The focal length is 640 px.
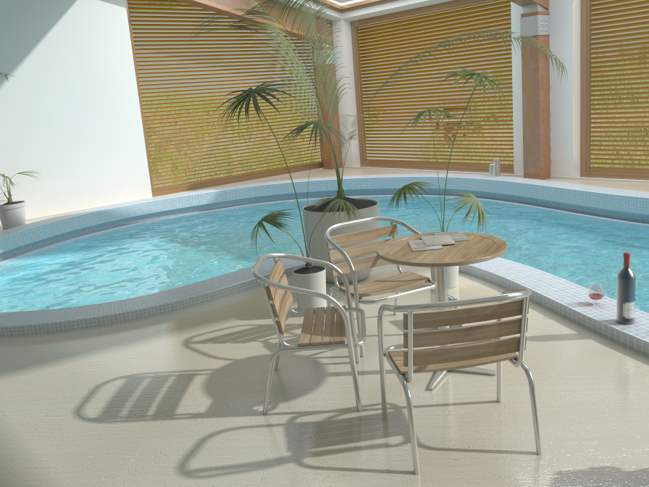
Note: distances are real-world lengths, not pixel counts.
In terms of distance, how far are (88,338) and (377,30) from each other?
33.3 ft

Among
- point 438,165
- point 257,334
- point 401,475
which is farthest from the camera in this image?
point 438,165

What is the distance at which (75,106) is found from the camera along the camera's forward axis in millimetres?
10490

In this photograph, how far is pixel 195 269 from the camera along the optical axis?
291 inches

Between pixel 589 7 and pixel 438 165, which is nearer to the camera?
pixel 589 7

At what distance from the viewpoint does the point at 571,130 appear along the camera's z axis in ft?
31.9

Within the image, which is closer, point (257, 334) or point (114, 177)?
point (257, 334)

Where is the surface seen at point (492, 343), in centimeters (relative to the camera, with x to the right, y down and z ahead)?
(72, 43, 273)

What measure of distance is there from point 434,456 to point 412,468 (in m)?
0.13

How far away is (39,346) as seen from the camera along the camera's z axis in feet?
15.0

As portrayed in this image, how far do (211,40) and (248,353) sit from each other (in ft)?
31.7

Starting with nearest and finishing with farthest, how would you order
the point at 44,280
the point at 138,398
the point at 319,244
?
the point at 138,398 → the point at 319,244 → the point at 44,280

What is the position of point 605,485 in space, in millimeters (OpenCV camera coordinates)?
(1097, 944, 2517)

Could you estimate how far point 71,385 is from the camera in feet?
12.7

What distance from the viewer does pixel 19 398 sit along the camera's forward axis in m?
3.75

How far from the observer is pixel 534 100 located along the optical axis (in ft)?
32.1

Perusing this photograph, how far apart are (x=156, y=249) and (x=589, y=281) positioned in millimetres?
5417

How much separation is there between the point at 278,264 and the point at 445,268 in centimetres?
92

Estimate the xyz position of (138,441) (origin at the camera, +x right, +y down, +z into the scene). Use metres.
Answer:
(-0.90, 0.96, 3.15)

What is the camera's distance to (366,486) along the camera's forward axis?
264 cm

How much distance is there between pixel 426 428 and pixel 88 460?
1.58 m

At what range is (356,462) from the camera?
9.24ft

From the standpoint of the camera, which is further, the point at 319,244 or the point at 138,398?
the point at 319,244
